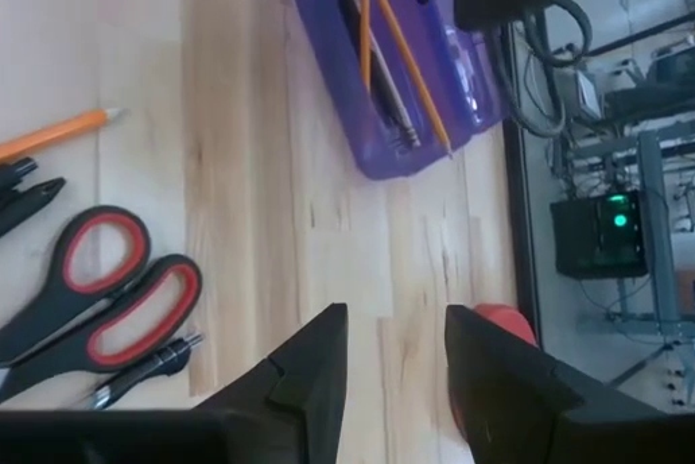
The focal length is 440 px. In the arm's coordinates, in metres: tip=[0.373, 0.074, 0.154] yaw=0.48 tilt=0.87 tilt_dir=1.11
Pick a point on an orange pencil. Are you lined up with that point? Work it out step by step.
Orange pencil: at (27, 142)
Spot straight below the gripper: (156, 302)
Error right in the picture ≈ -0.062 m
Error up in the picture ≈ 0.074 m
Picture right, in the arm's axes = (cos(yaw), sin(yaw)) = (cos(0.48), sin(0.48)) = (0.887, 0.462)
Picture up, in the arm's axes = (-sin(yaw), cos(yaw)) = (-0.462, 0.887)
Move = error right × picture right + error up × picture up = -0.062 × (0.887, 0.462) + 0.074 × (-0.462, 0.887) = (-0.089, 0.037) m
Goal = tip + move = (0.373, 0.074) + (-0.089, 0.037) = (0.284, 0.111) m
Length of the move = √((-0.089)² + 0.037²) = 0.096 m
Lined up (within 0.02 m)? 0.096 ≥ 0.02, so no
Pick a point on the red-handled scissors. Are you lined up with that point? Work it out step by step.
Red-handled scissors: at (57, 302)
Spot straight below the gripper: (156, 302)
Error right in the picture ≈ -0.047 m
Error up in the picture ≈ 0.001 m
Picture right, in the arm's axes = (cos(yaw), sin(yaw)) = (cos(0.48), sin(0.48)) = (0.887, 0.462)
Picture up, in the arm's axes = (-sin(yaw), cos(yaw)) = (-0.462, 0.887)
Move = error right × picture right + error up × picture up = -0.047 × (0.887, 0.462) + 0.001 × (-0.462, 0.887) = (-0.042, -0.021) m
Goal = tip + move = (0.373, 0.074) + (-0.042, -0.021) = (0.331, 0.053) m
Length of the move = √((-0.042)² + (-0.021)²) = 0.047 m
Lined up (within 0.02 m)? 0.047 ≥ 0.02, so no
